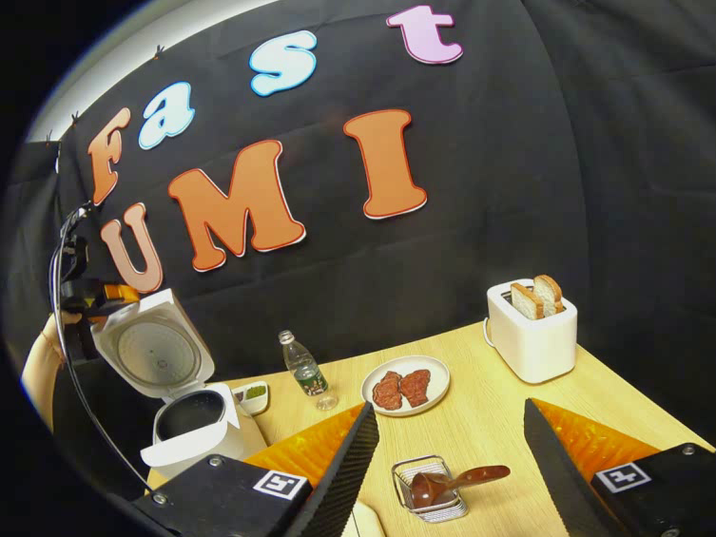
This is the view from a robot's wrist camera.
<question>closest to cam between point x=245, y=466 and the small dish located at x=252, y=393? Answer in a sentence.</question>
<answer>Between point x=245, y=466 and the small dish located at x=252, y=393, the lens is nearest to point x=245, y=466.</answer>
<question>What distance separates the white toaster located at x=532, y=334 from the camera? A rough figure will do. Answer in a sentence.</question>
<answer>The distance between the lens and the white toaster located at x=532, y=334 is 45 centimeters.</answer>
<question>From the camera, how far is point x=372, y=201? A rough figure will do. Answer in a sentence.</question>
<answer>Point x=372, y=201 appears at a camera distance of 75 centimeters.</answer>
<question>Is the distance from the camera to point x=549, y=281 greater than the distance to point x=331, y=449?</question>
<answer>Yes</answer>
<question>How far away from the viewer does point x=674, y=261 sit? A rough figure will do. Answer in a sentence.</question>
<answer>Point x=674, y=261 sits 42 centimeters from the camera.</answer>
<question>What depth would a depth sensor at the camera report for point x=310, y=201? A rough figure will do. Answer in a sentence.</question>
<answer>Relative to the camera, point x=310, y=201 sits at a depth of 76 centimeters.</answer>
